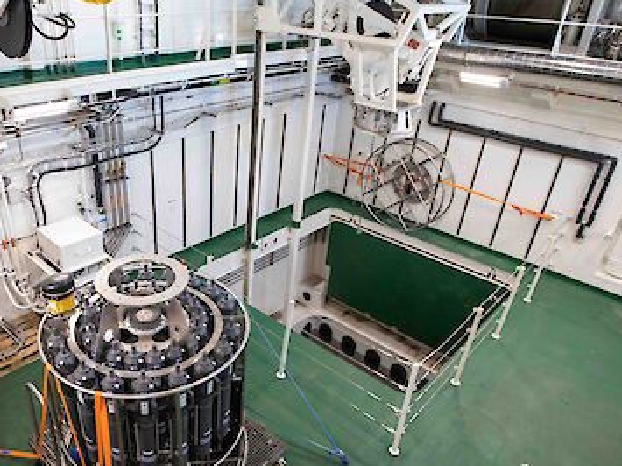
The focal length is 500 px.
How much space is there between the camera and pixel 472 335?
265 inches

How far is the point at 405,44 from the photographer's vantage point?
6.05 meters

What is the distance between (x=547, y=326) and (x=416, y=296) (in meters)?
2.54

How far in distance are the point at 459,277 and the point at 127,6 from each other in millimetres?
7377

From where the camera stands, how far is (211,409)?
14.1 feet

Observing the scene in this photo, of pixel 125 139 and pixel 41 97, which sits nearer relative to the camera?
pixel 41 97

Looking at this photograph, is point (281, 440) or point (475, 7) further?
point (475, 7)

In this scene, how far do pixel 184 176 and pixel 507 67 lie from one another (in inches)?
212

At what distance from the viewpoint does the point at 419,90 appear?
6.22 m

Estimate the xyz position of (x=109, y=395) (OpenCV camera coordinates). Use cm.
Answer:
(-154, 124, 362)

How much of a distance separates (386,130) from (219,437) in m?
6.07

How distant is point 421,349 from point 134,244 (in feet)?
20.5

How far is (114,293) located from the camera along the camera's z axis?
415 centimetres

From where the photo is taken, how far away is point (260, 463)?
5.13 meters

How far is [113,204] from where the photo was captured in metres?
7.57

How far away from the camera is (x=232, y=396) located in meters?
4.65

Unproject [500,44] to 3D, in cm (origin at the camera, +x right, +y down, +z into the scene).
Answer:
(321, -328, 964)

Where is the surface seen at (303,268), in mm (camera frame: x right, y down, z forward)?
(-232, 864, 12072)

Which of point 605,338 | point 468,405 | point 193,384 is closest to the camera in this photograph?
point 193,384

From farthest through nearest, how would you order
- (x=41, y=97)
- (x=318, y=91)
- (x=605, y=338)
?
1. (x=318, y=91)
2. (x=605, y=338)
3. (x=41, y=97)

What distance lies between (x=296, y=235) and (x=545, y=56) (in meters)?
4.67

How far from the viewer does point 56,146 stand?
21.6 ft

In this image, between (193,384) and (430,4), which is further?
(430,4)
